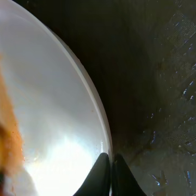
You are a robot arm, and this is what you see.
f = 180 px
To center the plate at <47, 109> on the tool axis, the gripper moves 40 mm to the left and 17 mm up.
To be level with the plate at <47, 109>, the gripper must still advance 26 mm.
